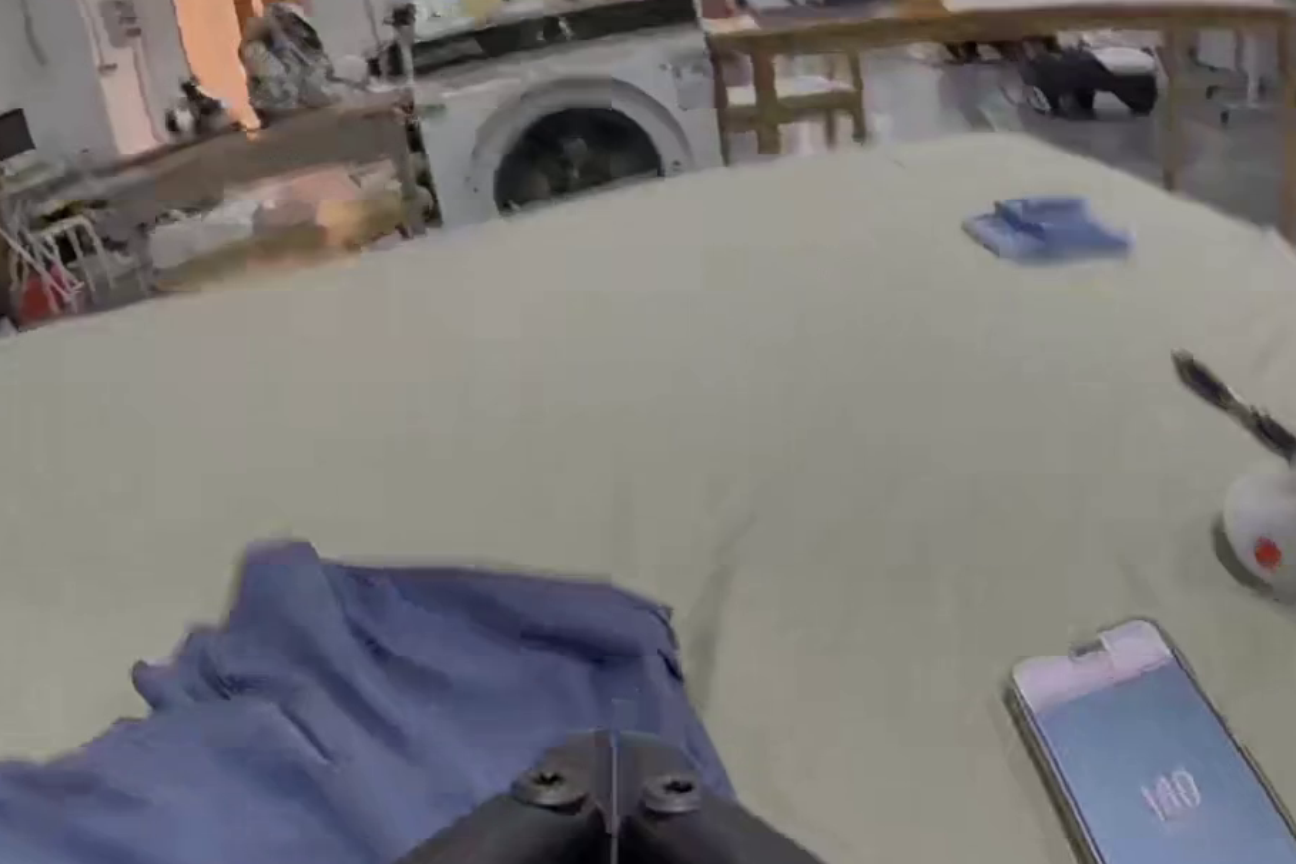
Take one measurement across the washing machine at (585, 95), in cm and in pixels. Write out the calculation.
True size: about 59.0 cm
Endpoints: (421, 134), (709, 67)
Size in the image = sqrt((709 - 421)^2 + (134 - 67)^2) = 296 px
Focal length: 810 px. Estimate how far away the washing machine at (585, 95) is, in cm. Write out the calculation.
Distance from the camera = focal length * true size / size in the image = 810 * 59.0 / 296 = 161.5 cm
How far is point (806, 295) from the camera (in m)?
0.667
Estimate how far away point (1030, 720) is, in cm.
26.2
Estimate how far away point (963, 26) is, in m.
1.495
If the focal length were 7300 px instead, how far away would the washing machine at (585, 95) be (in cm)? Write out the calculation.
Distance from the camera = focal length * true size / size in the image = 7300 * 59.0 / 296 = 1455.1 cm
